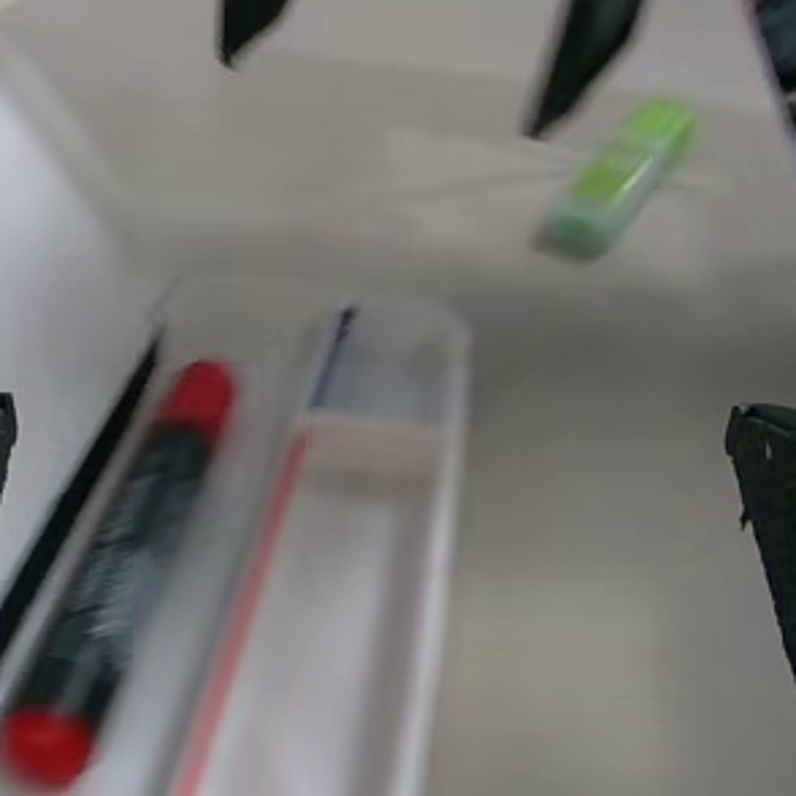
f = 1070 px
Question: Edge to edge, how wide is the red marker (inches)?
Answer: 0.7 inches

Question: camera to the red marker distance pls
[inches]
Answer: 8.6 inches

